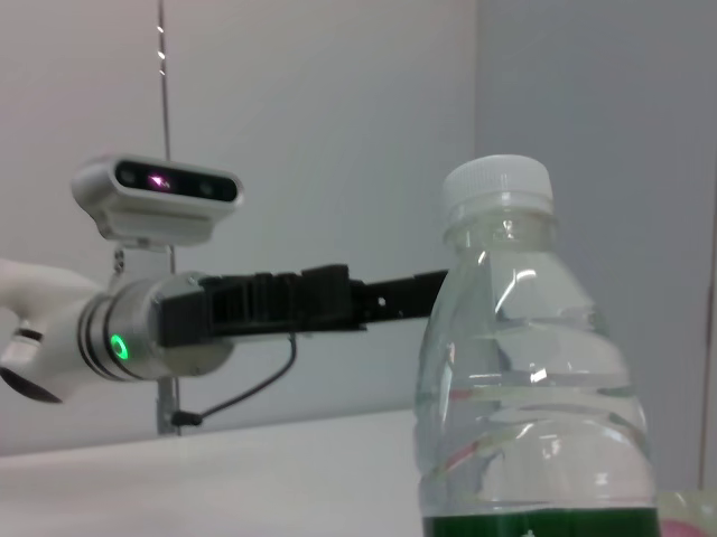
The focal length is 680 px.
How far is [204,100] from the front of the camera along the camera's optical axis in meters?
0.76

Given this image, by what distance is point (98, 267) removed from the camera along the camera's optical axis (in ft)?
2.44

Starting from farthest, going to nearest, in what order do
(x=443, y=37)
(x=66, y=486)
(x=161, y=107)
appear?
(x=443, y=37)
(x=161, y=107)
(x=66, y=486)

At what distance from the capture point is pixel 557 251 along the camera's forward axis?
744 millimetres

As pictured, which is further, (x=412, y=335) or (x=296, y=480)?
(x=412, y=335)

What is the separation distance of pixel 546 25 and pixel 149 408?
61.7 centimetres

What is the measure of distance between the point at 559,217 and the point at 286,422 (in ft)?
1.35

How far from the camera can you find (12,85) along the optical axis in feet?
2.27

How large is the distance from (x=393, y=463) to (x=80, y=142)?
475mm

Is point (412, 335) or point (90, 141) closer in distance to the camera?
point (90, 141)

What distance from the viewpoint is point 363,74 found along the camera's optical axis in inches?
32.84

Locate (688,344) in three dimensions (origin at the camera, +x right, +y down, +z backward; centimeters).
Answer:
(27.0, 6.2, -57.4)

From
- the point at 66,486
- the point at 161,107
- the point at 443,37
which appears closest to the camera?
the point at 66,486

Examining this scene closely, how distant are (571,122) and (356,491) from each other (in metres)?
0.43

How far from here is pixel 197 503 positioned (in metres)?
0.62

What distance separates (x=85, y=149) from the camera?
28.51 inches

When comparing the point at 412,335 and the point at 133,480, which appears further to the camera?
the point at 412,335

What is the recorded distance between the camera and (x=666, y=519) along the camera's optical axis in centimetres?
48.9

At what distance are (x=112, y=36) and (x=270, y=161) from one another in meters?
0.21

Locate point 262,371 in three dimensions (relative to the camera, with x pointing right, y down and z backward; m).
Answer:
(-0.126, 0.125, -0.827)

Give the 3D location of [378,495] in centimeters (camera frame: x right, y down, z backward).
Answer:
(1.1, 21.3, -64.5)

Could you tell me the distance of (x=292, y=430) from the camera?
0.82 meters

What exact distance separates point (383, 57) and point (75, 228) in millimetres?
413
